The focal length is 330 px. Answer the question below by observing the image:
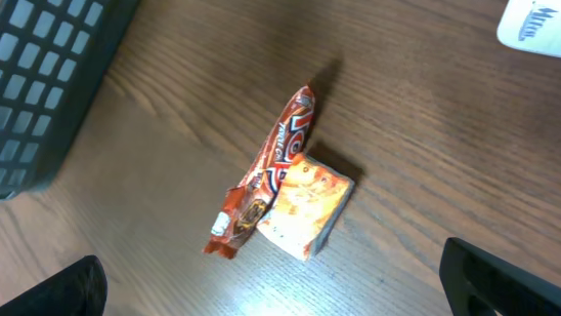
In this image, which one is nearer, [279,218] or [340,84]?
[279,218]

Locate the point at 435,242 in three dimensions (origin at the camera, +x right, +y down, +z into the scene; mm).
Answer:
(115, 63, 253)

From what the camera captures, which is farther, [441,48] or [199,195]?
[199,195]

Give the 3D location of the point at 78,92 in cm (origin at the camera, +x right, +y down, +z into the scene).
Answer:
(-25.3, -8.1, 39.9)

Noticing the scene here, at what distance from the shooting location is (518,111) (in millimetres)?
245

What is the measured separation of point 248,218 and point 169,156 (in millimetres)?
132

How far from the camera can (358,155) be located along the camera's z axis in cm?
28.4

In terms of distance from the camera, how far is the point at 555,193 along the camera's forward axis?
23.1 cm

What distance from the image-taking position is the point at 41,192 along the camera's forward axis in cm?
43.8

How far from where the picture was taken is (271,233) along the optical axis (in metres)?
0.270

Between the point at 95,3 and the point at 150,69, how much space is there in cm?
9.3

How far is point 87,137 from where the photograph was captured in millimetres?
419

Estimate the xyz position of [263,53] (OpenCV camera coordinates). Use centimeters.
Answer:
(-1.7, -10.5, 33.5)

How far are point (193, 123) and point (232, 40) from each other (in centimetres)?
9.8

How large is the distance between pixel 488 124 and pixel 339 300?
176 millimetres

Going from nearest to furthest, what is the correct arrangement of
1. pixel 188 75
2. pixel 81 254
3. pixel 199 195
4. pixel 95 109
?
pixel 199 195
pixel 188 75
pixel 81 254
pixel 95 109

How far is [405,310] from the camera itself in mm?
253

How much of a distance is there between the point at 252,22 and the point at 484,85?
0.729ft

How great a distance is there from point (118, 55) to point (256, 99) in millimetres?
220

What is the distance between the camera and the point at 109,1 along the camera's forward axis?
0.378 meters

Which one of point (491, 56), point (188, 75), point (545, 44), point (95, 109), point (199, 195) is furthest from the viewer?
point (95, 109)

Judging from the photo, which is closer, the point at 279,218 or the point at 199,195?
the point at 279,218

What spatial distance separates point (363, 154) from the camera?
282mm
